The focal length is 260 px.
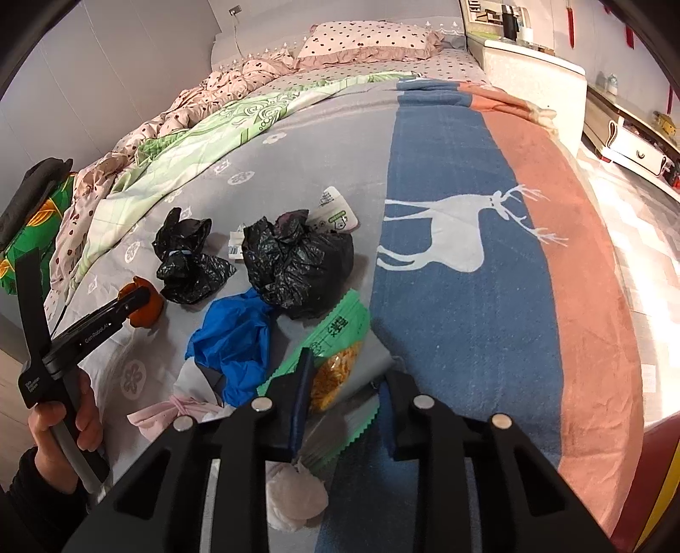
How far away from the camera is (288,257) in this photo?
0.170 metres

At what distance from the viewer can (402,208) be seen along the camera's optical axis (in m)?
0.218

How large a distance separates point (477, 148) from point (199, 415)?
36.7 cm

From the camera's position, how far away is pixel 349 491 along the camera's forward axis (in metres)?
0.111

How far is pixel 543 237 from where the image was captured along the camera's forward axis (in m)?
0.159

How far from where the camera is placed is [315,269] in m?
0.166

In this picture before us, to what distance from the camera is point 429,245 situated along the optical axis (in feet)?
0.608

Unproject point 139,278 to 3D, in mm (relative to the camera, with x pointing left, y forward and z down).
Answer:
(223, 228, -13)

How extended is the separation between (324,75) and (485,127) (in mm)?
1038

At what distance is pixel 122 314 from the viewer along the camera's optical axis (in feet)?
0.598

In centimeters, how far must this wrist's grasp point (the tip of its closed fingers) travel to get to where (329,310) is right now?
5.9

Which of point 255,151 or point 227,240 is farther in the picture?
point 255,151

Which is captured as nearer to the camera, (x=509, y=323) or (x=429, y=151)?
(x=509, y=323)

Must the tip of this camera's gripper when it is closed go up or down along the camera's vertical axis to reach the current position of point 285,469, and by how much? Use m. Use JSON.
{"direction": "down", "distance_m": 0.044}

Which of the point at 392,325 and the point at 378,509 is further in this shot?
the point at 392,325

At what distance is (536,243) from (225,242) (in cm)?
30.5

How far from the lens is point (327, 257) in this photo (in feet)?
0.547

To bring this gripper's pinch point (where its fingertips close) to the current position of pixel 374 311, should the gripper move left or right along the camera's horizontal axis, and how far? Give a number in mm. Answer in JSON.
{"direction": "right", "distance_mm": 22}

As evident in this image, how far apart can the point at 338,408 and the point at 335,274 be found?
0.307ft

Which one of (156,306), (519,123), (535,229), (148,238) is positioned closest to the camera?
(535,229)

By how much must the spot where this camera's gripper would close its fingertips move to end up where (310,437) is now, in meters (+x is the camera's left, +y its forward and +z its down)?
(0.014, -0.027, 0.029)

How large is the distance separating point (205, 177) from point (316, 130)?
22.4 cm

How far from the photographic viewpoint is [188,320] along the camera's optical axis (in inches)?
8.89

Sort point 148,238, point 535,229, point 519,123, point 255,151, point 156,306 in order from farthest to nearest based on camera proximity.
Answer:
point 255,151, point 148,238, point 519,123, point 156,306, point 535,229

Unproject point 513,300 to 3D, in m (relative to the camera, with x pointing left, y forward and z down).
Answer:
(-0.113, 0.143, 0.007)

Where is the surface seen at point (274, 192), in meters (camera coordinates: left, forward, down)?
(0.080, 0.298, -0.119)

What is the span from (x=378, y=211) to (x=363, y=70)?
1.106 metres
